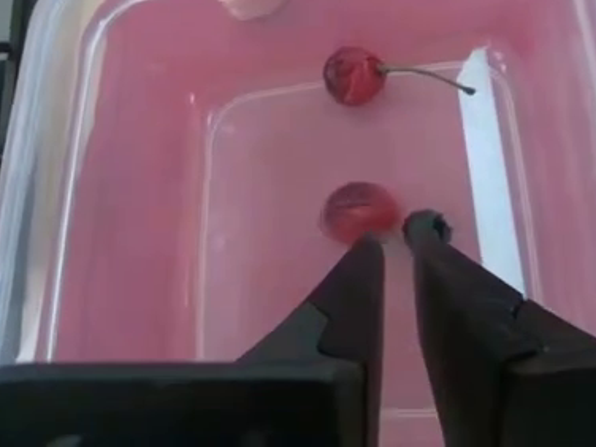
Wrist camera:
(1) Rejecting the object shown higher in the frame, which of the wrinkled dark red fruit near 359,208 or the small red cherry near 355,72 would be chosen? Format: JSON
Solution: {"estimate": "the wrinkled dark red fruit"}
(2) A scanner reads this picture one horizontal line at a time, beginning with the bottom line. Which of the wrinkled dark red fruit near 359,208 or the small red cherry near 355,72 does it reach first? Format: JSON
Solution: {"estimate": "the wrinkled dark red fruit"}
